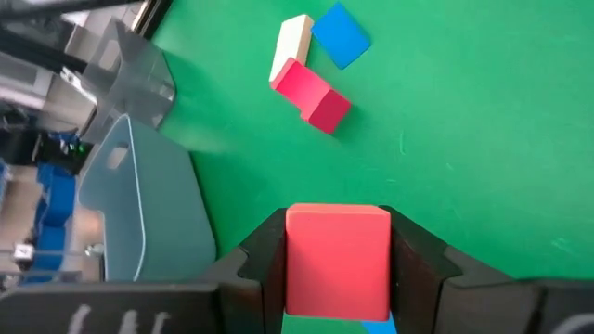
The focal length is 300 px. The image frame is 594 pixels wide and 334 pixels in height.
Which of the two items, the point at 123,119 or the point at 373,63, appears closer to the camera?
the point at 373,63

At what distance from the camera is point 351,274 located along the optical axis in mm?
84

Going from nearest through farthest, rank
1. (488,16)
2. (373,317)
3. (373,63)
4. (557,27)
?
(373,317)
(557,27)
(488,16)
(373,63)

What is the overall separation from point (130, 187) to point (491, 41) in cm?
40.3

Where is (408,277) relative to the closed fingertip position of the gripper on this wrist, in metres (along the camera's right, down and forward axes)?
(0.017, 0.008, -0.035)

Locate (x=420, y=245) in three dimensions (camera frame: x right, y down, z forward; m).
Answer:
(0.030, 0.019, 0.074)

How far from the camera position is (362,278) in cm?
8.4

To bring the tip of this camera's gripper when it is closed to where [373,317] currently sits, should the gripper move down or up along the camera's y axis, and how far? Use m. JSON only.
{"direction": "down", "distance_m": 0.023}

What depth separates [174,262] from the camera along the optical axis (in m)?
0.248

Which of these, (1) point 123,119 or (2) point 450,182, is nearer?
(2) point 450,182

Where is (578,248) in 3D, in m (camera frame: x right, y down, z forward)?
(0.117, 0.033, 0.125)

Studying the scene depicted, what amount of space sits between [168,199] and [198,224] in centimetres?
3.6

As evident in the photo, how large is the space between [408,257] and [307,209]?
0.031 metres

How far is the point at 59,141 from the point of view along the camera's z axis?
685mm

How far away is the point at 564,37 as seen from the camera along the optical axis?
0.472 feet

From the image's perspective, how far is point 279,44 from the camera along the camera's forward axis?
11.15 inches

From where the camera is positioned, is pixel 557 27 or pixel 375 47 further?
pixel 375 47

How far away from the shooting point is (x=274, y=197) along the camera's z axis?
0.253m

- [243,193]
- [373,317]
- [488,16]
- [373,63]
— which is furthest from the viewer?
[243,193]

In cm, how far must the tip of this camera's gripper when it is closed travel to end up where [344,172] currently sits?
10.6

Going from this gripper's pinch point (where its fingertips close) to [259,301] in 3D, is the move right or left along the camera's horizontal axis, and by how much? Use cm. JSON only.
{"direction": "left", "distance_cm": 1.8}

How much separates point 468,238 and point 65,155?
32.94 inches

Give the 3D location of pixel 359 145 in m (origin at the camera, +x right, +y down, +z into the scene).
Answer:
(0.042, -0.016, 0.208)

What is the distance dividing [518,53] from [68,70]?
0.663 metres

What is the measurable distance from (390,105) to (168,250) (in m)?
0.203

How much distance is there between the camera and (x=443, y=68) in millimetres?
180

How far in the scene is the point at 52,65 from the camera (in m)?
0.532
